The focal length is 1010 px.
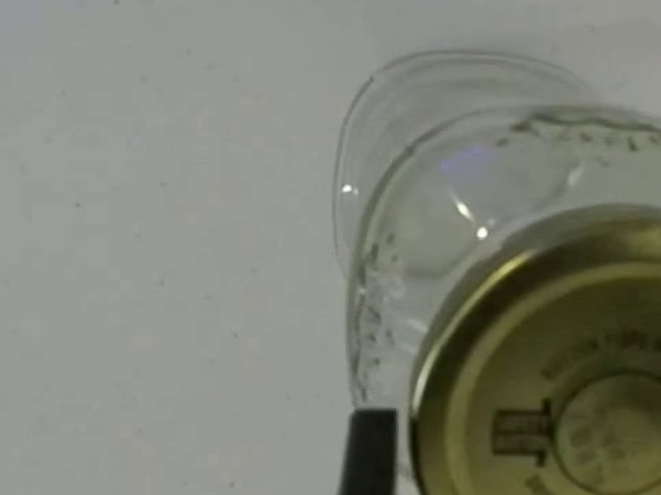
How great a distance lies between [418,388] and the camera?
0.502ft

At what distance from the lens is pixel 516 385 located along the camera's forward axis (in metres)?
0.151

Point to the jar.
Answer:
(440, 221)

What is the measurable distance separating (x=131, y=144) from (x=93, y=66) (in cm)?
2.4

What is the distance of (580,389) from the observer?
15.1cm

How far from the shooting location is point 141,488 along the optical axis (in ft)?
1.142

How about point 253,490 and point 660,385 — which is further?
point 253,490

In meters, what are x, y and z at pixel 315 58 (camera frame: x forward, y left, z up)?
(0.311, 0.004, 0.056)

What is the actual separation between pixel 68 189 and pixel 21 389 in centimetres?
6.9

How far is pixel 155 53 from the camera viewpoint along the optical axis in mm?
311

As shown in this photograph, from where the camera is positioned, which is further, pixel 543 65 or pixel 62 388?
pixel 62 388

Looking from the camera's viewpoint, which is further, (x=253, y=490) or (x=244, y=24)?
(x=253, y=490)

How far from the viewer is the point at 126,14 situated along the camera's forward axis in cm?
30.8

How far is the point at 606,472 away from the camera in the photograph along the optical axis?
0.153m

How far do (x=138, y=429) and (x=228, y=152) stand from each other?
0.323 ft

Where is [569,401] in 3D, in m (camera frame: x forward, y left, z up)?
(0.151, -0.037, -0.024)

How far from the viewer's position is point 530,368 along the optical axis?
0.150m

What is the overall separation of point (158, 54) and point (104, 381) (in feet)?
0.348

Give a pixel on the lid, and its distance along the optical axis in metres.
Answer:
(623, 428), 0.152 metres
